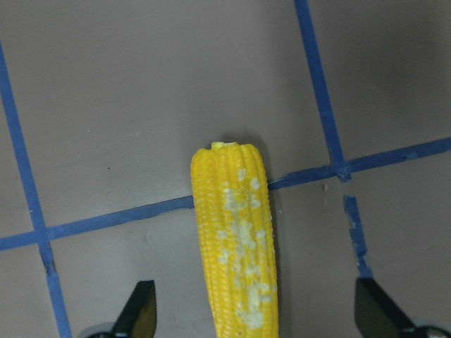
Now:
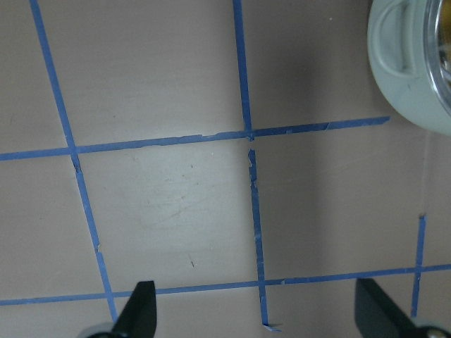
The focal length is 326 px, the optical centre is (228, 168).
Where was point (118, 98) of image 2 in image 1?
[113, 136]
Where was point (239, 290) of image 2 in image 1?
out of view
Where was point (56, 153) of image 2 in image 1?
[15, 243]
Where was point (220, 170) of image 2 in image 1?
[297, 240]
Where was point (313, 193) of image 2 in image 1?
out of view
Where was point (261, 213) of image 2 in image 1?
hidden
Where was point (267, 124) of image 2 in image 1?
[371, 149]
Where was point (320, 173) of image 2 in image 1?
out of view
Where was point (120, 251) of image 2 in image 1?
out of view
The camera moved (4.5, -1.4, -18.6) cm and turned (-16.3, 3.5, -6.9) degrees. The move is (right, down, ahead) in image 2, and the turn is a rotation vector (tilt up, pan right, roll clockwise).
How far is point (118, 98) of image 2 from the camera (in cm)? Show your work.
Match in image 1: (113, 136)
Lens distortion: small
Without the rotation = (113, 136) rotated by (16.3, -3.5, 6.9) degrees = (91, 18)
Parallax in y = 18 - 98 = -80 px
Pixels from centre = 18 - 168 = -150 px
Depth = (focal length * move down - pixels from centre * move ahead) / parallax = (326 * (-1.4) - (-150) * (-18.6)) / (-80) = (-456.4 - 2790) / (-80) = -3246.4 / (-80) = 40.6 cm
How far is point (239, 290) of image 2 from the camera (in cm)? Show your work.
Match in image 1: out of view, so can't triangulate
Depth: about 50.1 cm
